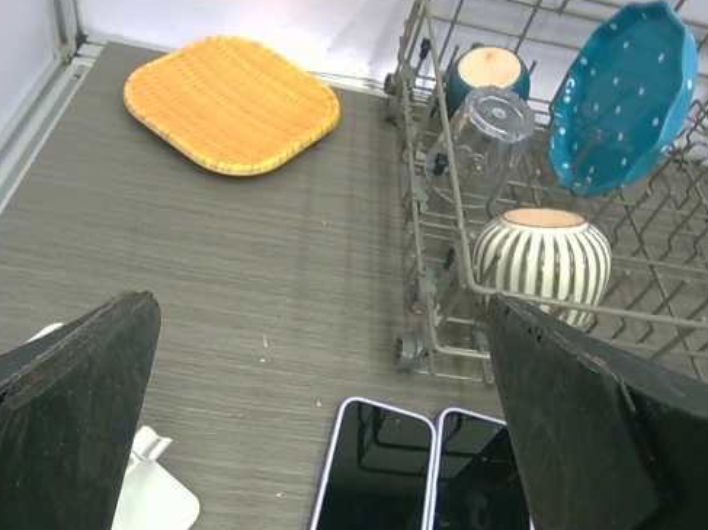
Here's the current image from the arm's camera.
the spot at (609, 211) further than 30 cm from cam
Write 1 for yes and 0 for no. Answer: 1
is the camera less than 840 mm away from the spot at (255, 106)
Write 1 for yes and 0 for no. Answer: 1
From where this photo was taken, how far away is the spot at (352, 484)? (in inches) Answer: The camera is 15.7 in from the spot at (352, 484).
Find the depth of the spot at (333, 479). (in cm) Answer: Its depth is about 39.8 cm.
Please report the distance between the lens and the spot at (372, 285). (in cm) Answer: It's roughly 51.6 cm from the lens.
